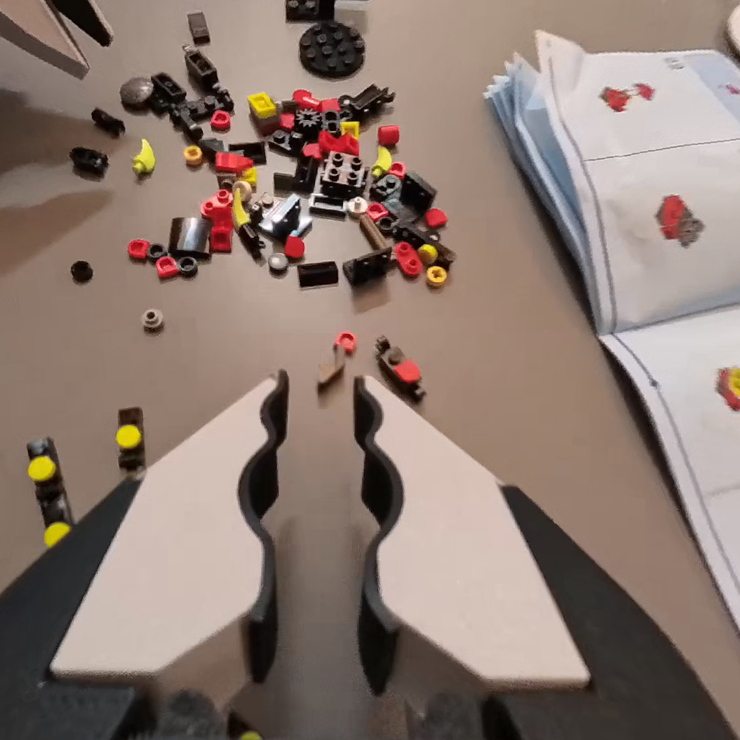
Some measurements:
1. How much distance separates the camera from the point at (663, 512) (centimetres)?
19.3
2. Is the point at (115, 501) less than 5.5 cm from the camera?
No.
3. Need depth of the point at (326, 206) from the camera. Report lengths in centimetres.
22.9
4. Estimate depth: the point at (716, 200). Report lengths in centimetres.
22.6
